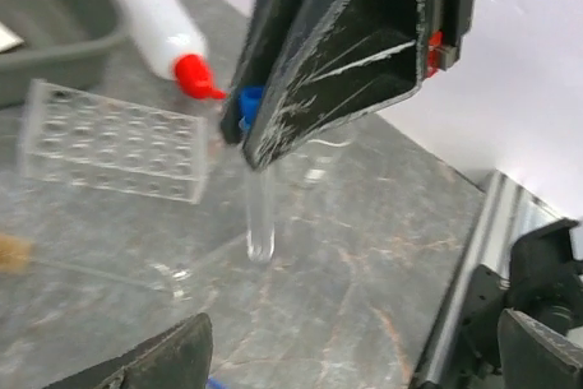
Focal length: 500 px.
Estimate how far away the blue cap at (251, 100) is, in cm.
19.4
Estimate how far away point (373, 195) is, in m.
0.56
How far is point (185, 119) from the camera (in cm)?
44.4
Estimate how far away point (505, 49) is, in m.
0.60
